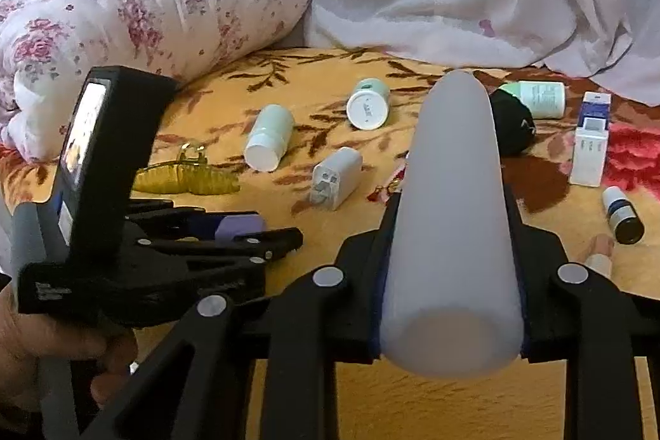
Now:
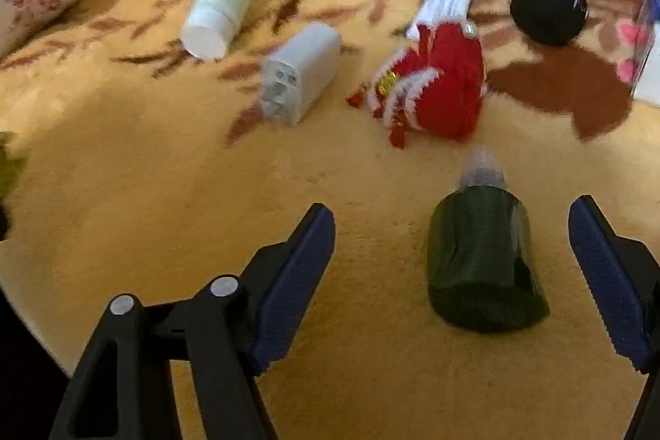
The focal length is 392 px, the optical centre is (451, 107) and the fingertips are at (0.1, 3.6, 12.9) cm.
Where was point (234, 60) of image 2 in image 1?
[283, 172]
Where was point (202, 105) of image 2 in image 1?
[266, 197]
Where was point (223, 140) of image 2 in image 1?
[288, 214]
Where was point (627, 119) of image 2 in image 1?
[565, 198]
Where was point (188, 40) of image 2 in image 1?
[249, 155]
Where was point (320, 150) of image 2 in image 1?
[353, 222]
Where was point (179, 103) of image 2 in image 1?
[250, 194]
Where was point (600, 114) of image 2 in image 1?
[544, 197]
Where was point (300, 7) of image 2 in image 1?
[328, 139]
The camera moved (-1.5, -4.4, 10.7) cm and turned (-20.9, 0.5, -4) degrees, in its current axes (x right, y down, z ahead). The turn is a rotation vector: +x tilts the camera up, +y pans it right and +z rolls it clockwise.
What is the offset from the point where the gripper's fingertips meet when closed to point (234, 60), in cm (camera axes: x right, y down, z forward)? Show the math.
Same point in image 1: (283, 172)
Lens distortion: too large to triangulate
Depth ~ 23.6 cm
Right of the camera ~ -14.8 cm
Down from the camera ~ -3.2 cm
Offset = (right, down, depth) - fingertips = (-14.8, -3.2, 23.6) - (0.1, 3.6, 12.9) = (-14.9, -6.8, 10.7) cm
Between the fingers? no
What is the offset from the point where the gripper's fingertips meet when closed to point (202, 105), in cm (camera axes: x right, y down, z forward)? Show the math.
Same point in image 1: (266, 197)
Lens distortion: too large to triangulate
Depth ~ 18.4 cm
Right of the camera ~ -13.7 cm
Down from the camera ~ -0.2 cm
Offset = (right, down, depth) - fingertips = (-13.7, -0.2, 18.4) - (0.1, 3.6, 12.9) = (-13.8, -3.8, 5.5) cm
Between the fingers? no
